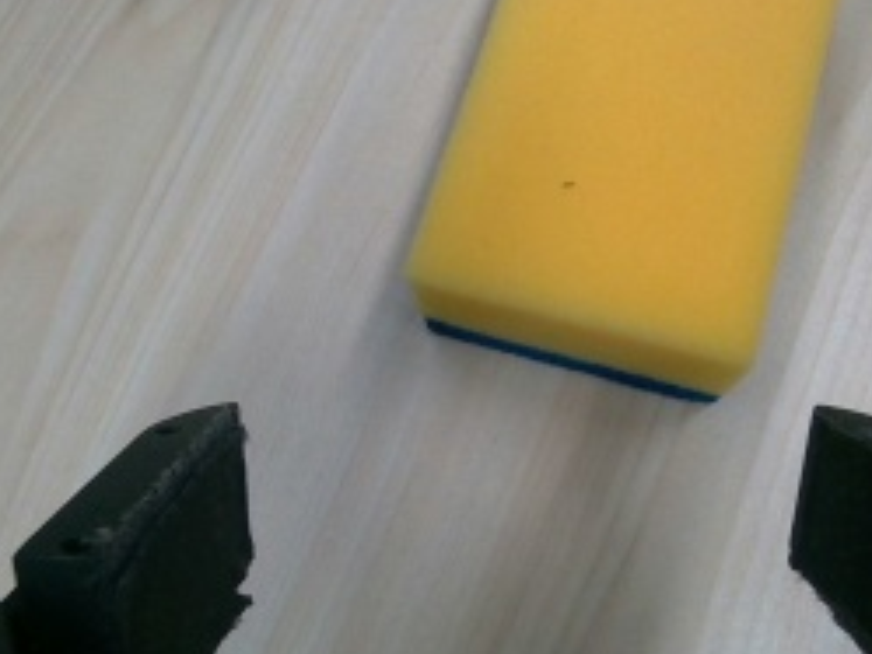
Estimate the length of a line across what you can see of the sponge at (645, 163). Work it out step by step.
Actual size ≈ 6.8 cm
Endpoints: (455, 120), (790, 197)
Size in the image = sqrt((790 - 455)^2 + (197 - 120)^2) = 344 px
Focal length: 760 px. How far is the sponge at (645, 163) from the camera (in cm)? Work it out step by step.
Depth = focal length * actual size / size in the image = 760 * 6.8 / 344 = 15.0 cm
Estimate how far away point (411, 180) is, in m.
0.192
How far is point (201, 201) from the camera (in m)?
0.197
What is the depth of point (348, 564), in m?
0.172
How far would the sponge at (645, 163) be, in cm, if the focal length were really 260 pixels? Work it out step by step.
Depth = focal length * actual size / size in the image = 260 * 6.8 / 344 = 5.1 cm
